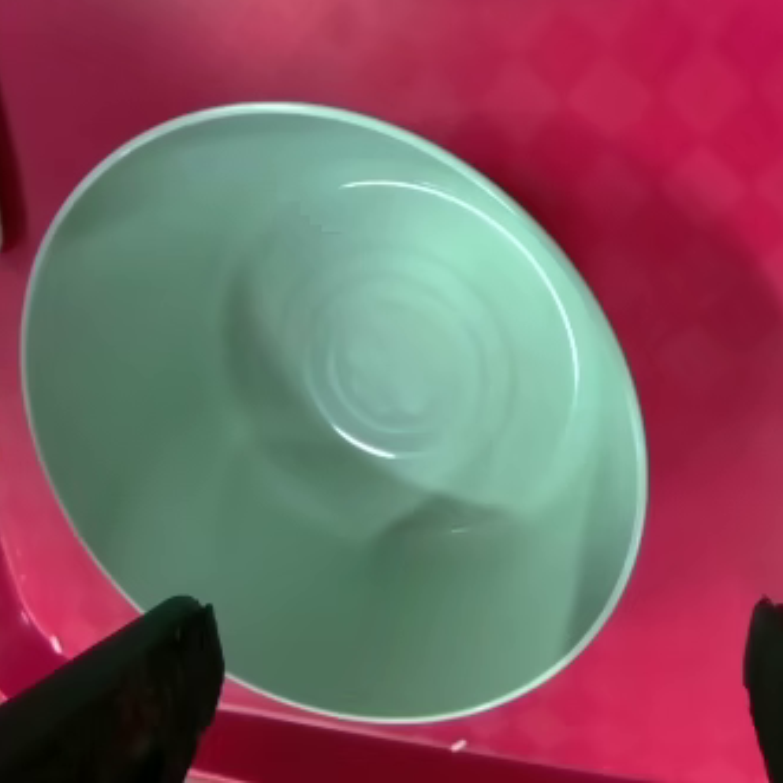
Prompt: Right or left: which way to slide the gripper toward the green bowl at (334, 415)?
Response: Left.

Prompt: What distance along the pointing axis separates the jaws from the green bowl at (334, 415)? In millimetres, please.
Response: 92 millimetres.

